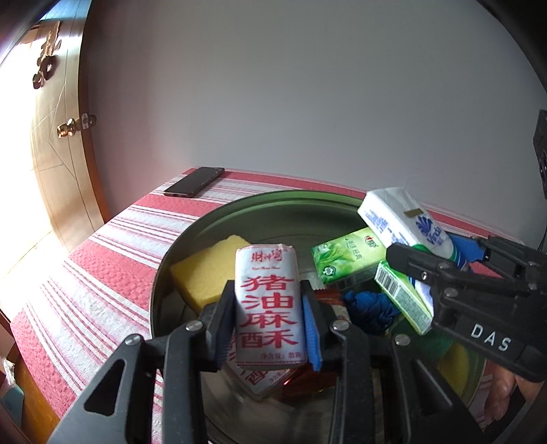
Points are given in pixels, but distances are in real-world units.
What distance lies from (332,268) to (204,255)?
110 millimetres

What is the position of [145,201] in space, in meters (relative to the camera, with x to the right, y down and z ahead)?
(-0.240, -0.063, 0.357)

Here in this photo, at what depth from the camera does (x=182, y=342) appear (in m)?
0.064

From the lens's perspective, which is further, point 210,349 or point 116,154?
point 116,154

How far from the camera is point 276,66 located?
1.136 ft

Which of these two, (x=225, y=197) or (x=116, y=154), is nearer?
(x=225, y=197)

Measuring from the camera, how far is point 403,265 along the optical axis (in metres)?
0.110

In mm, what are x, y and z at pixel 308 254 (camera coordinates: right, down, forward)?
(44, 22, 220)

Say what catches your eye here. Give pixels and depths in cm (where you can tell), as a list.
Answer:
- black phone (195,181): 41.4 cm
- wooden door (58,137)
- round metal basin (219,222): 19.4 cm
- yellow sponge (205,273): 13.7 cm
- blue cloth (371,311): 14.3 cm

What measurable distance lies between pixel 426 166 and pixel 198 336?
539 millimetres

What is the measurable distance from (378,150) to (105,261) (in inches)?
21.46

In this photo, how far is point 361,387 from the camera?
0.044 meters

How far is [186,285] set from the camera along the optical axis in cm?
12.7

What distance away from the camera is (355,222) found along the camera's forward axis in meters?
0.234

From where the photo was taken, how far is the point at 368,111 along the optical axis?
35.3 cm

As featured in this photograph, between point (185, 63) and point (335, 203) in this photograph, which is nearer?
point (335, 203)

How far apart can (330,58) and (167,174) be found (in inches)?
21.29

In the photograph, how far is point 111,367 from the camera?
4.6 centimetres
